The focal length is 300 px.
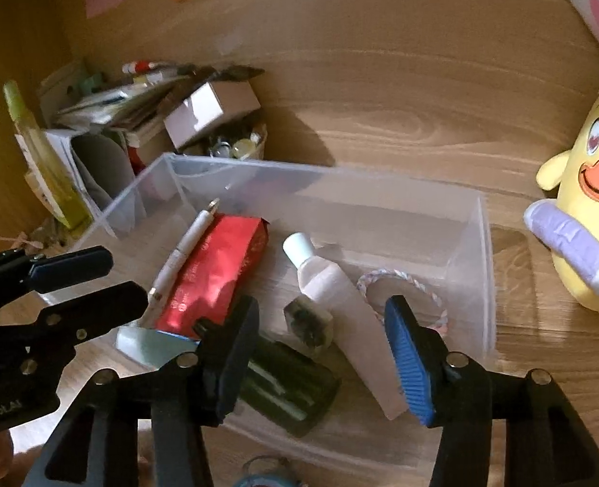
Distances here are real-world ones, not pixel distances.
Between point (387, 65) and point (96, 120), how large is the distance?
0.869ft

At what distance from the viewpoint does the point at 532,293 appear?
0.178 meters

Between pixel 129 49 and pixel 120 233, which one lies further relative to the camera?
pixel 129 49

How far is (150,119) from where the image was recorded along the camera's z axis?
251 mm

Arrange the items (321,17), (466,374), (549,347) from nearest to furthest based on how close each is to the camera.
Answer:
(466,374) → (549,347) → (321,17)

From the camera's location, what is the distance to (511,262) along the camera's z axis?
0.201 metres

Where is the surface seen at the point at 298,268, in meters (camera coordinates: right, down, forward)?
(-0.001, 0.018, 0.218)

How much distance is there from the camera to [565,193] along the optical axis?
6.04 inches

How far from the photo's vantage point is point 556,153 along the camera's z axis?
196mm

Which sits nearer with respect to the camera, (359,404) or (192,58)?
(359,404)

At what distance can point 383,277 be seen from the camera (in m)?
0.209

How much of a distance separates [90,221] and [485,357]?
1.356 feet

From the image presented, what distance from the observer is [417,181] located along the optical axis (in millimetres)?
170

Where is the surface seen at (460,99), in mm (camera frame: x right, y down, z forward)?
(142, -127, 212)

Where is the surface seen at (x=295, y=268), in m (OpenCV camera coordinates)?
(-0.003, 0.019, 0.233)

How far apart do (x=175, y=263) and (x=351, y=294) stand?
0.132 metres

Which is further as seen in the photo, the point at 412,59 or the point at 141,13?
the point at 141,13

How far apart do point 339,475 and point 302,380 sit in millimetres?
67

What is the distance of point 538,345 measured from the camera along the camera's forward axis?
0.493 feet

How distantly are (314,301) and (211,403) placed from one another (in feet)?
0.389

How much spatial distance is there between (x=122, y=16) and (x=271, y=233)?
349mm

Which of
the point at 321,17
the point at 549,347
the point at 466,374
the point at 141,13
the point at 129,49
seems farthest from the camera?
the point at 129,49

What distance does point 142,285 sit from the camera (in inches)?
9.06
